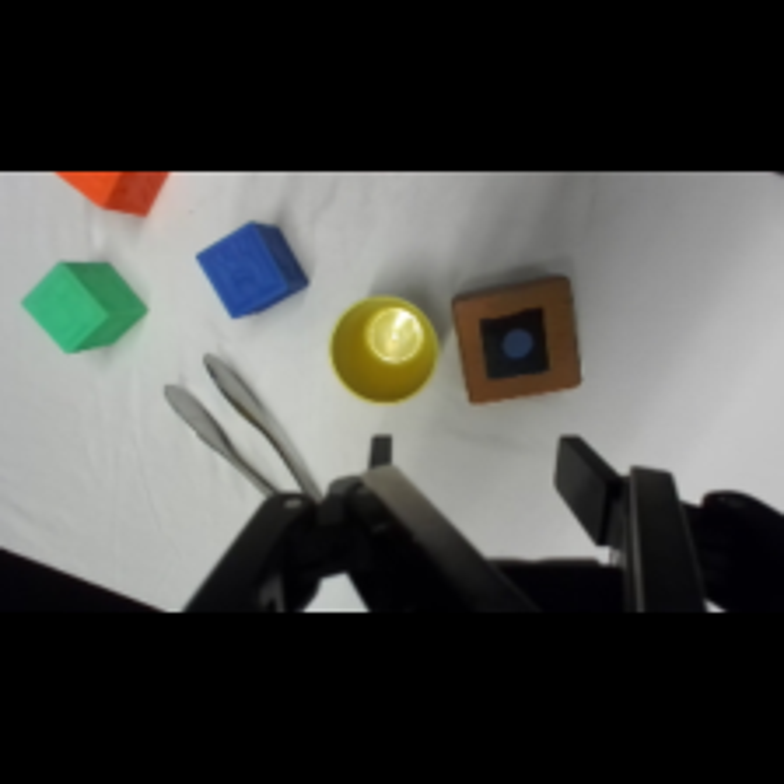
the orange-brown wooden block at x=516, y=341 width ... 8.4 cm
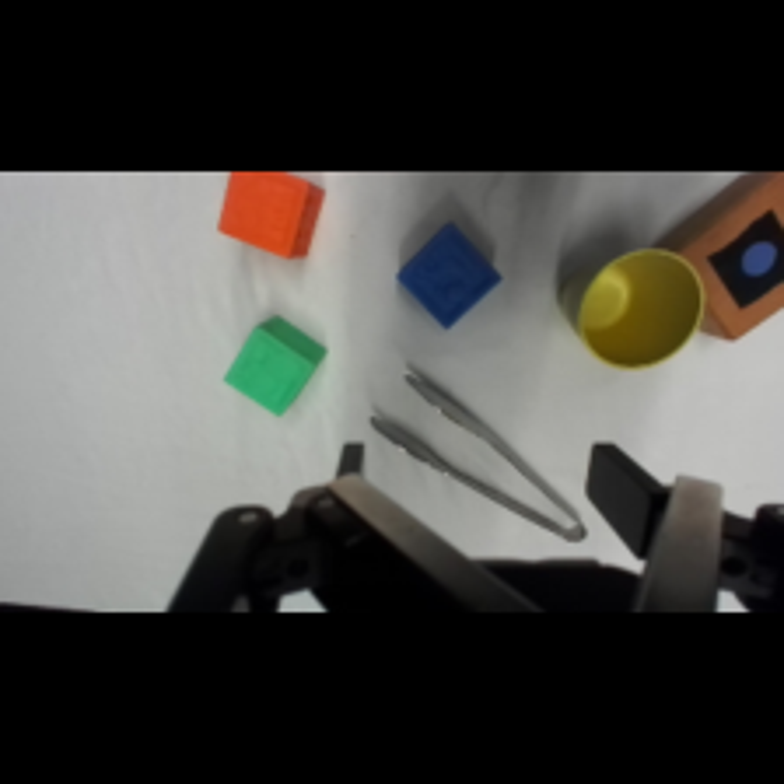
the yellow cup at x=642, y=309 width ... 9.4 cm
